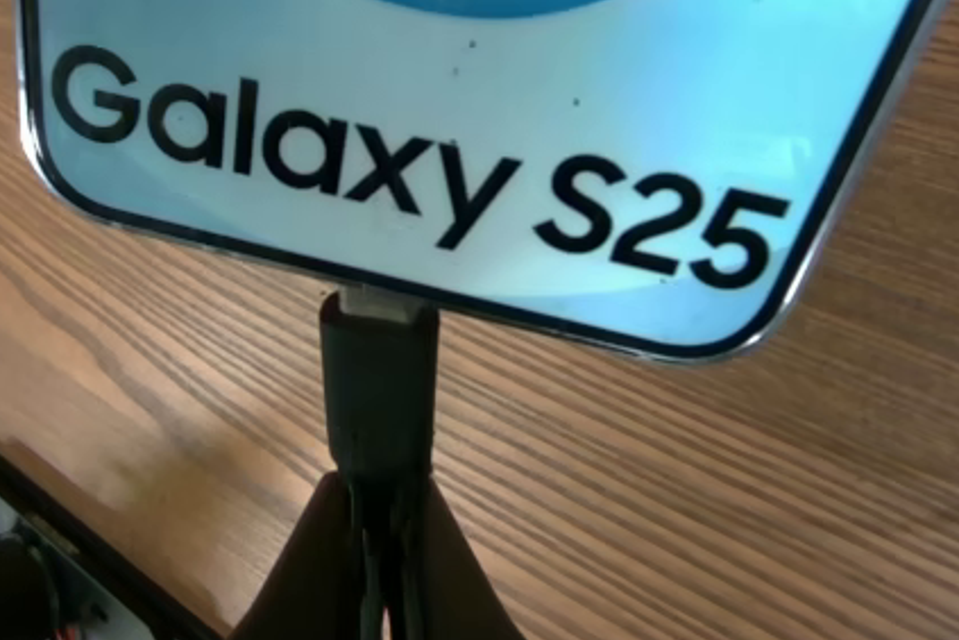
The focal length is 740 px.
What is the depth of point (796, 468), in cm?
24.6
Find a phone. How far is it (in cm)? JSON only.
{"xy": [481, 69], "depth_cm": 5.7}
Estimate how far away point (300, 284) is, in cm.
34.9
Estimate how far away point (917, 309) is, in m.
0.23
